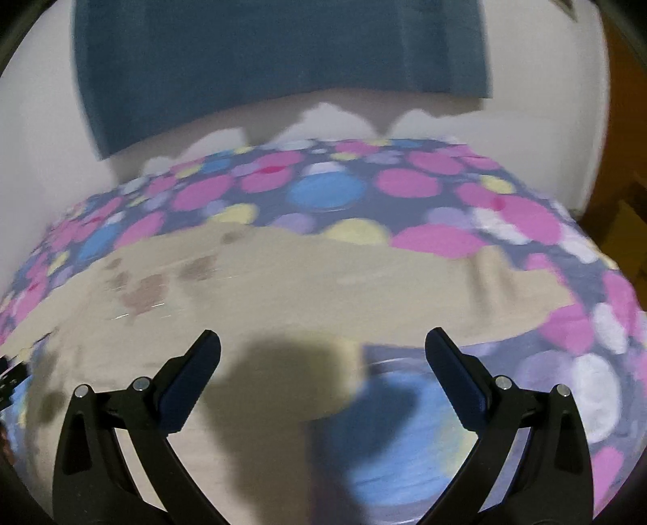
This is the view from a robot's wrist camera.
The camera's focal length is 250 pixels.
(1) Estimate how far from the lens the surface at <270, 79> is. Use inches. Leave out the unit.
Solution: 19.3
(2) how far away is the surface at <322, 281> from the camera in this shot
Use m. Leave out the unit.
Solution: 0.271
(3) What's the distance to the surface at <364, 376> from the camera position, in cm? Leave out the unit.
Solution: 18.7
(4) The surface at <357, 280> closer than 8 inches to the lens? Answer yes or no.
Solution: No
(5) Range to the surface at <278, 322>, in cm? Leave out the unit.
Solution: 23.1
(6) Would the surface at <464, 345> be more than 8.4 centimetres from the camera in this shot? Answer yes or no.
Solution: Yes
